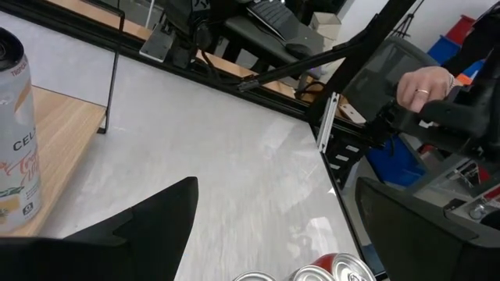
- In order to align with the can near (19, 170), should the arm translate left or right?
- Left
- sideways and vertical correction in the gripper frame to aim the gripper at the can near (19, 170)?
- 16.9 cm to the left, 2.1 cm down
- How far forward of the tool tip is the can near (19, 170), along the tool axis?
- 5.7 cm
